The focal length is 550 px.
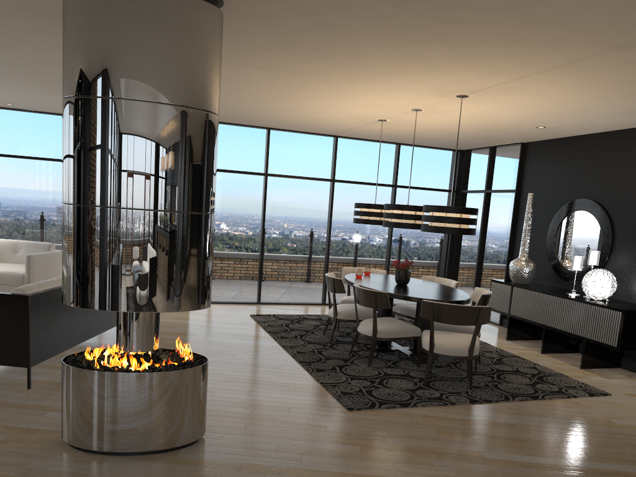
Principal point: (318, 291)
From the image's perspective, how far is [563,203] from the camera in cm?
725

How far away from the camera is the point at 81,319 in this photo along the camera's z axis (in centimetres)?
507

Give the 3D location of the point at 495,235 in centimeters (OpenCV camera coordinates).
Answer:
(277, -86, 857)

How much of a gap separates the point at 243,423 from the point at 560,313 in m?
4.28

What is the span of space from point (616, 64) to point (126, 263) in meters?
3.65

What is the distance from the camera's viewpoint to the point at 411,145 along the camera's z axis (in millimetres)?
9090

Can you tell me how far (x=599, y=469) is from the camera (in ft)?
11.9

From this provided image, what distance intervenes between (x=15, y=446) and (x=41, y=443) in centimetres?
14

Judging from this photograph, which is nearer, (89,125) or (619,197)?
(89,125)

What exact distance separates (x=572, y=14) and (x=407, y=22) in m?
0.93

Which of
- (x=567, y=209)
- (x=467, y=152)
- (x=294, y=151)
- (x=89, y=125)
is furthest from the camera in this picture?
(x=467, y=152)

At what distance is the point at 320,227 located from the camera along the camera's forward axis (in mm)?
8894

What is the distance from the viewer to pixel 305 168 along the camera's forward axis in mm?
8660

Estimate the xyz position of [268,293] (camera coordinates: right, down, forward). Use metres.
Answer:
(-0.79, 0.04, 8.80)

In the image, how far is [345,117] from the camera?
6.93 metres

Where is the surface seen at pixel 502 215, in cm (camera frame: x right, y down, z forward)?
(283, -116, 842)

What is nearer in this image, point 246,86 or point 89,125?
point 89,125

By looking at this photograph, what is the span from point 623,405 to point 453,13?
3.77 meters

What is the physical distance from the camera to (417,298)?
541cm

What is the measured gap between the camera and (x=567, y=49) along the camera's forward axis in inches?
145

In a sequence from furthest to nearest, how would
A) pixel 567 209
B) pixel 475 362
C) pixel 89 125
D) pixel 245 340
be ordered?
pixel 567 209, pixel 245 340, pixel 475 362, pixel 89 125

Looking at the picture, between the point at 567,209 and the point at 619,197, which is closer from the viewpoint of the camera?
the point at 619,197

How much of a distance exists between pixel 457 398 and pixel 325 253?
15.1ft
